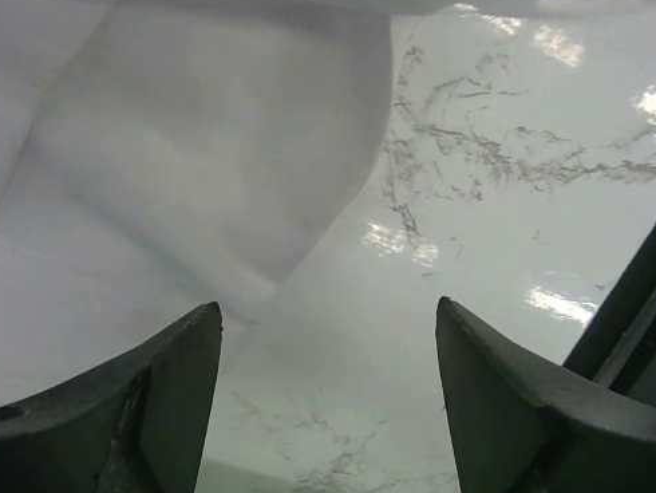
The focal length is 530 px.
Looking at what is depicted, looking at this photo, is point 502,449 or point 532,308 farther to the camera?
point 532,308

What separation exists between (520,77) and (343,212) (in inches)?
3.09

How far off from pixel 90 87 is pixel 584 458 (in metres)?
0.167

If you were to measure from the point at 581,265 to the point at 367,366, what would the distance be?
0.322 ft

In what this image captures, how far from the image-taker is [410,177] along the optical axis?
0.628 ft

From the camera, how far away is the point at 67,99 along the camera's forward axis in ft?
0.546

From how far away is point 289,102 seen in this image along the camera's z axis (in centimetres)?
17.6

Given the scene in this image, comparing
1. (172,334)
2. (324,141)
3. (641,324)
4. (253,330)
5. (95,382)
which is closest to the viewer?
(95,382)

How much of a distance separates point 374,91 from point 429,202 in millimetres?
46

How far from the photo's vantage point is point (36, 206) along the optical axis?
0.580 feet

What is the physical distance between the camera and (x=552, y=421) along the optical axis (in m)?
0.070

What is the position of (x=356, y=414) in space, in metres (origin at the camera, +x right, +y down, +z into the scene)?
(0.012, 0.073, 0.226)

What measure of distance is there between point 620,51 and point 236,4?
135mm

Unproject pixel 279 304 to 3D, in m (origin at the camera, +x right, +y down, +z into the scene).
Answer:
(-0.019, 0.022, 0.202)

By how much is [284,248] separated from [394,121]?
60mm

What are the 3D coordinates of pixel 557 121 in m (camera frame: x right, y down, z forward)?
(0.084, -0.046, 0.191)

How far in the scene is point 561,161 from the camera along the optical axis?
19.7 centimetres

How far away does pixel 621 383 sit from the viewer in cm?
24.2

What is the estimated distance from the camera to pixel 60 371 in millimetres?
200

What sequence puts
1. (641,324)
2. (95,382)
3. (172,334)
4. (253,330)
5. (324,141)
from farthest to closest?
(641,324) > (253,330) > (324,141) > (172,334) > (95,382)

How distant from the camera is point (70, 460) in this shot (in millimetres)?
64

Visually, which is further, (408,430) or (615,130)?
(408,430)

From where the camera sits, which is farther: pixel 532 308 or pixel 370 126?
pixel 532 308
